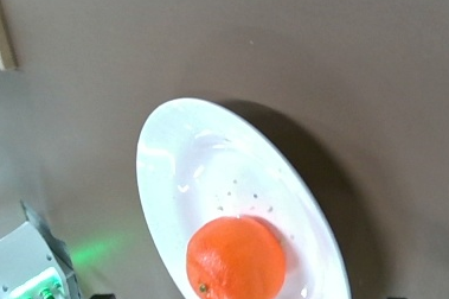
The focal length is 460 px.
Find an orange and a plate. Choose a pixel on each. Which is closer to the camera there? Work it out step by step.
Orange: at (236, 256), depth: about 30.7 cm
Plate: at (206, 165), depth: about 36.0 cm
Depths: 30.7 < 36.0
Closer to the camera: orange
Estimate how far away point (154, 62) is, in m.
0.379
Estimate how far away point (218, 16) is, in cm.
30.6
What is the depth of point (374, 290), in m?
0.294
